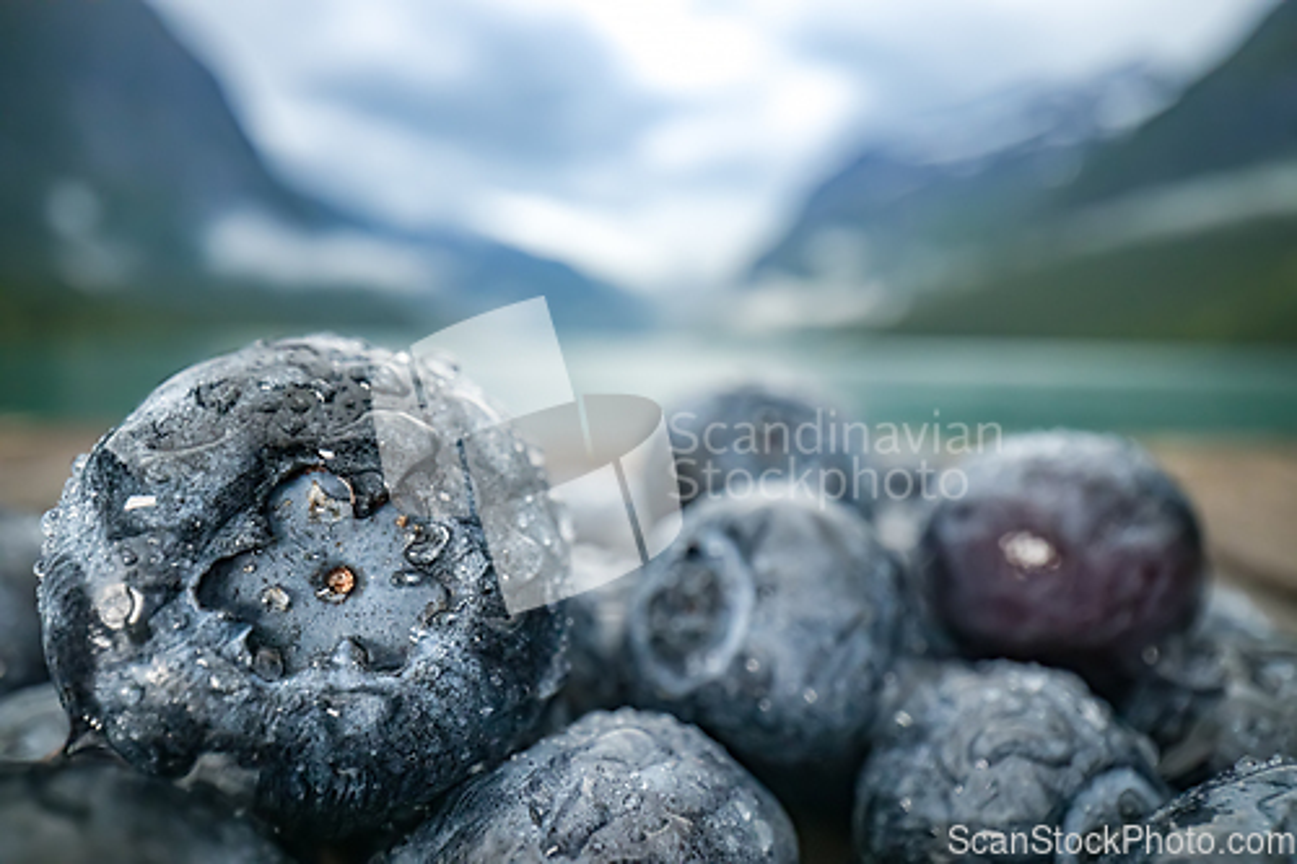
How much is the width of the blueberry seen at <302, 582>?
A: 3.1 cm B: 1.6 cm C: 6.1 cm
Answer: B
